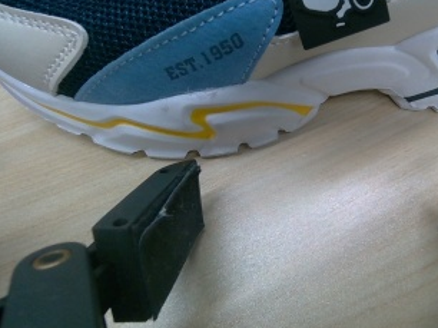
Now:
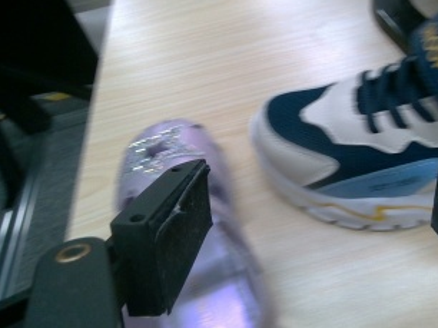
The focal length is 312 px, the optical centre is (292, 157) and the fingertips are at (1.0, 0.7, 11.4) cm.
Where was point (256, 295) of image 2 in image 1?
out of view
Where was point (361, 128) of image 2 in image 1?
out of view
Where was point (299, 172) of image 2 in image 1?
[33, 63]
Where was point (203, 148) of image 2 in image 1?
out of view
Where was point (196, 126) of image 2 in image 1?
out of view
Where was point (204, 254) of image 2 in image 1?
out of view
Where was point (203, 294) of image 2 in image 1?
out of view
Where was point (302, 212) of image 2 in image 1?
[90, 146]
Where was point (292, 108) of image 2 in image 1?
out of view
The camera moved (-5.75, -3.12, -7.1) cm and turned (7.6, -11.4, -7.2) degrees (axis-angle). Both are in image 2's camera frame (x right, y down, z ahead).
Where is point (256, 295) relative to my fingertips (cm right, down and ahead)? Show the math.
Same point in image 1: out of view, so can't triangulate
Estimated depth ≈ 15.6 cm
Right of the camera = (x - centre x) · depth / focal length = (256 - 292) · 15.6 / 312 = -1.8 cm
Down from the camera = (y - centre y) · depth / focal length = (295 - 157) · 15.6 / 312 = 6.9 cm
Offset = (right, down, depth) - fingertips = (-1.8, 6.9, 15.6) - (1.0, 0.7, 11.4) = (-2.8, 6.2, 4.2) cm
If I closed now, would that point be between the fingertips? no
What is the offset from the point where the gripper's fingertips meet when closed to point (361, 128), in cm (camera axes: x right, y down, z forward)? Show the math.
Same point in image 1: out of view, so can't triangulate
Estimated depth ≈ 16.7 cm
Right of the camera = (x - centre x) · depth / focal length = (361 - 292) · 16.7 / 312 = 3.7 cm
Down from the camera = (y - centre y) · depth / focal length = (128 - 157) · 16.7 / 312 = -1.6 cm
Offset = (right, down, depth) - fingertips = (3.7, -1.6, 16.7) - (1.0, 0.7, 11.4) = (2.7, -2.3, 5.3) cm
If I closed now, would that point be between the fingertips? no
